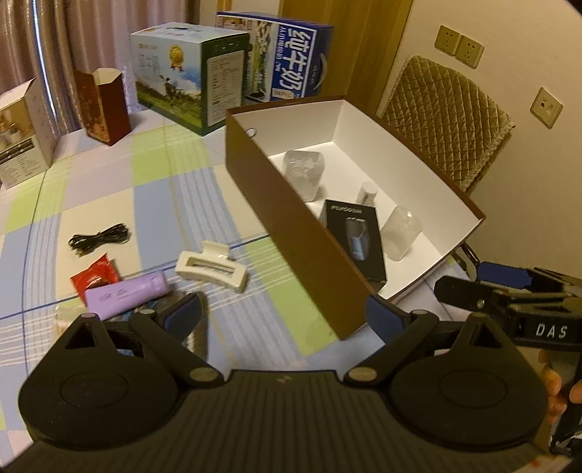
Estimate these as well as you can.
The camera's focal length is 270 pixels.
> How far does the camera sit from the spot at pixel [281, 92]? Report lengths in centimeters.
About 56.9 centimeters.
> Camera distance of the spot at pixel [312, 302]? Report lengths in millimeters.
Close to 330 millimeters.
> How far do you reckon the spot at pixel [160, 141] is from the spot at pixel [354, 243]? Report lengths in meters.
They're about 0.419 meters apart.
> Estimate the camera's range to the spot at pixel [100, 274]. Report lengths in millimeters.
It's roughly 280 millimeters from the lens.
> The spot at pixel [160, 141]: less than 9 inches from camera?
No.
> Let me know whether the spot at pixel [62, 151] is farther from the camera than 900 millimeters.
No.
